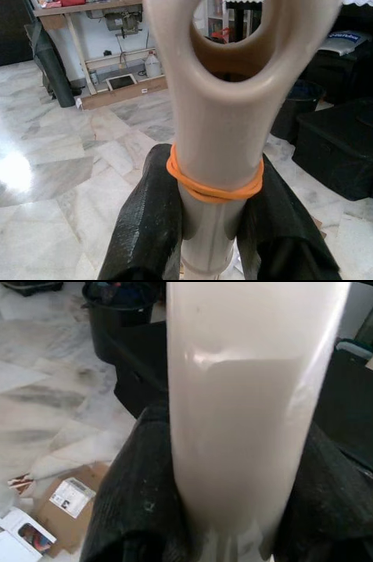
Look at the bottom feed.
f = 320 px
### Distance of the spot at pixel column 251, row 318 from the lens, in m?
0.066

### Need to know if the cream dustpan handle at column 257, row 385 is further from the camera than the spot at pixel column 3, row 506.
no

### From the camera's point of view, is the spot at pixel column 62, row 523 or the spot at pixel column 70, row 400 farther away?
spot at pixel column 70, row 400

